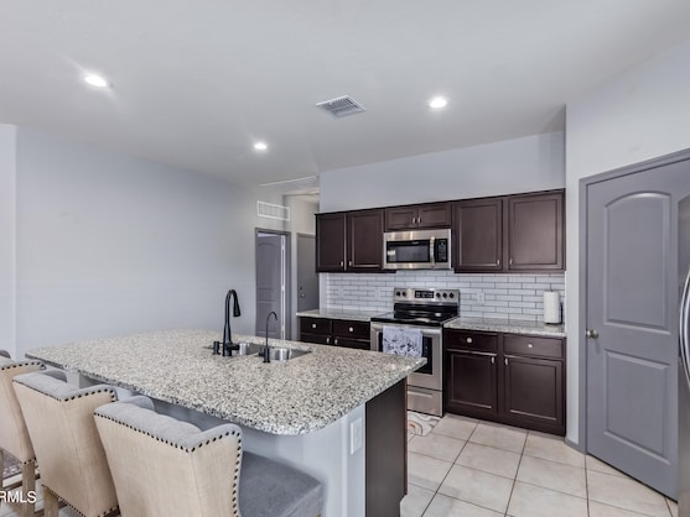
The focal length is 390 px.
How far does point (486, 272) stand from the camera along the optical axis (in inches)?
146

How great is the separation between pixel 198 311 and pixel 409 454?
3.26 m

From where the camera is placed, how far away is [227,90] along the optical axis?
277 centimetres

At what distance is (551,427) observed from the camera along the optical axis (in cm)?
320

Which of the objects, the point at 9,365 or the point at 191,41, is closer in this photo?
the point at 9,365

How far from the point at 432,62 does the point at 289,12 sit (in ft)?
3.13

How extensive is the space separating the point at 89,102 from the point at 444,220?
3.22 metres

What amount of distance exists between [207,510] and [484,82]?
2.84 m

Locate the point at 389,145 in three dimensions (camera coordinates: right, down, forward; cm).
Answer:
(47, -119, 405)

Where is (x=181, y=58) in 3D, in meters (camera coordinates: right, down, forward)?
(-0.99, -1.21, 2.34)

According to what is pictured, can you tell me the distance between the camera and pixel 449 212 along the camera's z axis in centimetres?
394

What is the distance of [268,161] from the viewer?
181 inches

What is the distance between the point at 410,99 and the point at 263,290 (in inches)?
181

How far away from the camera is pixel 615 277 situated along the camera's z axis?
8.77ft

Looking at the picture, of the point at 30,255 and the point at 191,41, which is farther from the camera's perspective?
the point at 30,255

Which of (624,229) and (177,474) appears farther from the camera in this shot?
(624,229)

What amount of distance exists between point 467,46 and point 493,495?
2730 millimetres

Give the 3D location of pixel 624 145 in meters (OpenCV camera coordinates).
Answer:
(1.89, -0.76, 2.60)

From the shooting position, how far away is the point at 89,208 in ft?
12.9

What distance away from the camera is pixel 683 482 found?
1.87 m

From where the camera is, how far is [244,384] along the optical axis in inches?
66.8

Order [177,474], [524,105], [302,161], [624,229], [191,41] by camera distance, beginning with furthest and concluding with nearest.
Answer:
[302,161] → [524,105] → [624,229] → [191,41] → [177,474]

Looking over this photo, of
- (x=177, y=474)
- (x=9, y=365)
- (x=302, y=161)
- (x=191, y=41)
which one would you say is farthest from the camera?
(x=302, y=161)
